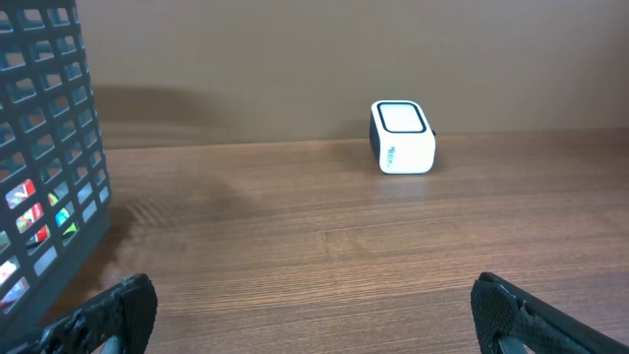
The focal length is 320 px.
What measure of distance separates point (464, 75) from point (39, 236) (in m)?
0.675

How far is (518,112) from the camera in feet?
2.233

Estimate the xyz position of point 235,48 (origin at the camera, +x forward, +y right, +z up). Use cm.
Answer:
(53.8, -13.6, 21.9)

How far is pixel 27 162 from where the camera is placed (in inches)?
8.56

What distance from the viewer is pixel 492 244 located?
37.8cm

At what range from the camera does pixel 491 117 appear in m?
0.678

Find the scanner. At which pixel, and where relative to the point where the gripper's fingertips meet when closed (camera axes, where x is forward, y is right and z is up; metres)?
(402, 137), offset (0.406, 0.137, 0.097)

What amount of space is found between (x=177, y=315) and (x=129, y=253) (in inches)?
4.54

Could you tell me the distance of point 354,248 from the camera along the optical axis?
14.56 inches

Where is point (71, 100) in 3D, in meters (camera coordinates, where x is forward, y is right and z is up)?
(0.267, -0.207, 0.065)

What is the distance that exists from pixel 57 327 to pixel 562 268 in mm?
432

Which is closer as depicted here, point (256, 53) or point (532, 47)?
point (256, 53)

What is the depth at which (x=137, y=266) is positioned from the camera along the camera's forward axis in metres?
0.340

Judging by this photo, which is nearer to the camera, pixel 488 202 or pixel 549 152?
pixel 488 202

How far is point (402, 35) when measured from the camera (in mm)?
565

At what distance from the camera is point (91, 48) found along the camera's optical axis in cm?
50.6

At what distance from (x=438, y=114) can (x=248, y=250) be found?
492mm

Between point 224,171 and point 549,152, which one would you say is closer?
point 224,171
